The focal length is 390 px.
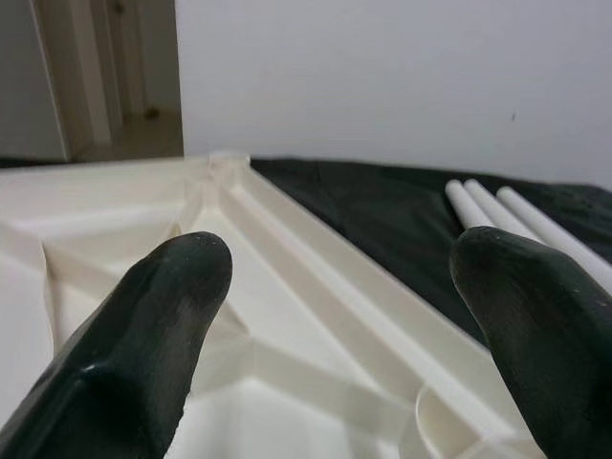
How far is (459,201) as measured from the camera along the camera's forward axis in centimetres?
54.8

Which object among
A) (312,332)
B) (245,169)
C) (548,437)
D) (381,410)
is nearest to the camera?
(548,437)

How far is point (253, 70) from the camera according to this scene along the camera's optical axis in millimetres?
550

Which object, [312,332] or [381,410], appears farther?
[312,332]

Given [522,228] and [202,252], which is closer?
[202,252]

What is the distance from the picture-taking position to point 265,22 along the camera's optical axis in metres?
0.523

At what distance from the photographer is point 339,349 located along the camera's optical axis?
269 mm

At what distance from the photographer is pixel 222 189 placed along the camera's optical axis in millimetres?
463

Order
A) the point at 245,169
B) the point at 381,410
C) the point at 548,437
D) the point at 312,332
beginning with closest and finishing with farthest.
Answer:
the point at 548,437
the point at 381,410
the point at 312,332
the point at 245,169

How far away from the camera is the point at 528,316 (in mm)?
72

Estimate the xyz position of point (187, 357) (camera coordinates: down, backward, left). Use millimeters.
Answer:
(25, -77, 25)

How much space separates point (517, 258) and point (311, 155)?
56.6 cm

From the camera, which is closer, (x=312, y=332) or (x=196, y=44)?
(x=312, y=332)

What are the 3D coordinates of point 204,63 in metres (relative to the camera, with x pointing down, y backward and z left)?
(-0.225, -0.533, 0.149)

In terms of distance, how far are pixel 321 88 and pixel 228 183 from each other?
8.54 inches

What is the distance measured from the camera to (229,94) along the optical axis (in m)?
0.560

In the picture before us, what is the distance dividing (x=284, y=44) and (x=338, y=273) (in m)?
0.361

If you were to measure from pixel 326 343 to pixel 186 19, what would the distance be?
0.452 meters

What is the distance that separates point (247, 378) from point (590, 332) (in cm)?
22.0

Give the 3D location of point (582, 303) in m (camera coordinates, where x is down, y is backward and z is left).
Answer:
(0.012, -0.064, -0.044)

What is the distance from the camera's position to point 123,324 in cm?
6.0

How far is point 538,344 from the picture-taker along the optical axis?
0.070m

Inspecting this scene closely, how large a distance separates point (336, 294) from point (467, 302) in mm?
230
